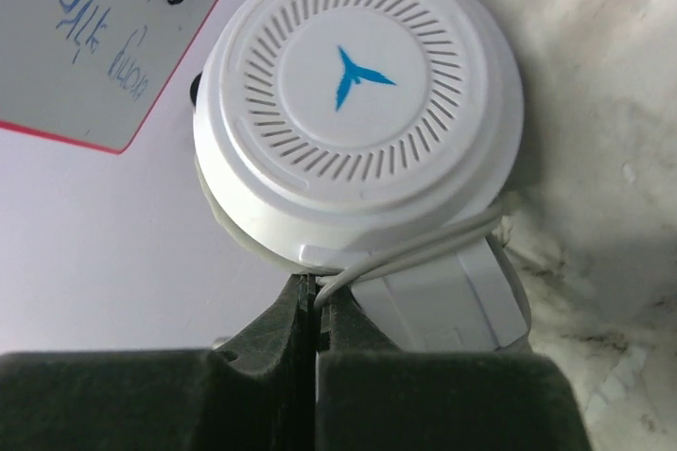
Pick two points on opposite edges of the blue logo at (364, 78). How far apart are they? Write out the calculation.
Actual size: about 1.4 cm
Edge pixels: (342, 78), (392, 80)
Size in pixels = sqrt((392 - 342)^2 + (80 - 78)^2) = 50 px
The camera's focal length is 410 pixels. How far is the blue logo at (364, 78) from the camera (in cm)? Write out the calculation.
Distance = focal length * actual size / size in pixels = 410 * 1.4 / 50 = 11.5 cm
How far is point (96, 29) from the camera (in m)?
0.32
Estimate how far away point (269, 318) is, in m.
0.10
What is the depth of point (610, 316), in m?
0.12
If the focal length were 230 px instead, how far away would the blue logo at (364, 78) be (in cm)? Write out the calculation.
Distance = focal length * actual size / size in pixels = 230 * 1.4 / 50 = 6.4 cm
